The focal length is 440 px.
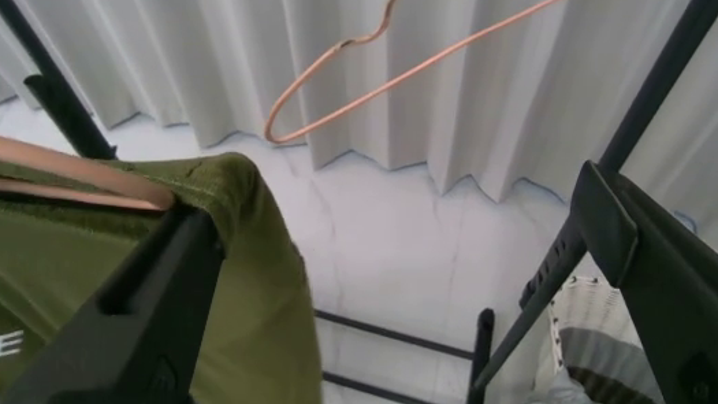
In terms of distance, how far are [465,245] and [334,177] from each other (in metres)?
0.480

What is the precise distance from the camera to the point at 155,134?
1.578 m

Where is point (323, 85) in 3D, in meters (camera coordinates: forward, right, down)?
(1.259, -0.102, -0.337)

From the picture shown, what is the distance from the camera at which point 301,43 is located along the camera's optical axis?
113.8 centimetres

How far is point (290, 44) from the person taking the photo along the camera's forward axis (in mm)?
1198

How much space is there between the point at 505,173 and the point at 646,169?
1.248 ft

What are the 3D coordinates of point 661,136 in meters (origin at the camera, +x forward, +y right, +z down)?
(1.093, 0.787, -0.171)

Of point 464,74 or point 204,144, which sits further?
point 204,144

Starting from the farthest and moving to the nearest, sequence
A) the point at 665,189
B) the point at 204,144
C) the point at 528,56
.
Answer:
the point at 204,144, the point at 665,189, the point at 528,56

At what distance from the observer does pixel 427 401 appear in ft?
3.406

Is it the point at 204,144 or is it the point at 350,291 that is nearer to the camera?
the point at 350,291

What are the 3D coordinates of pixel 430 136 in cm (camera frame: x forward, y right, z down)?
(131.8, 21.6, -20.1)

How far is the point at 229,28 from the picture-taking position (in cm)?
119.5

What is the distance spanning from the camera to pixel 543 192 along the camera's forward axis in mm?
1399

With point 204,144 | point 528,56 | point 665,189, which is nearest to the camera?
point 528,56

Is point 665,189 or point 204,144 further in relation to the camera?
point 204,144

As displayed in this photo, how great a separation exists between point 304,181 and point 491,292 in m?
0.679

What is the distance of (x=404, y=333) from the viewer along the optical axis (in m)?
1.140

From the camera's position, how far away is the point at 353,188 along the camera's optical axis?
1430mm

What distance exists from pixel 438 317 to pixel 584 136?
24.77 inches

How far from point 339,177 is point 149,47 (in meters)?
0.702

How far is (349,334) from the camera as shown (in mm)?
1141

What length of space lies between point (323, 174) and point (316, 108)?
24.4 centimetres
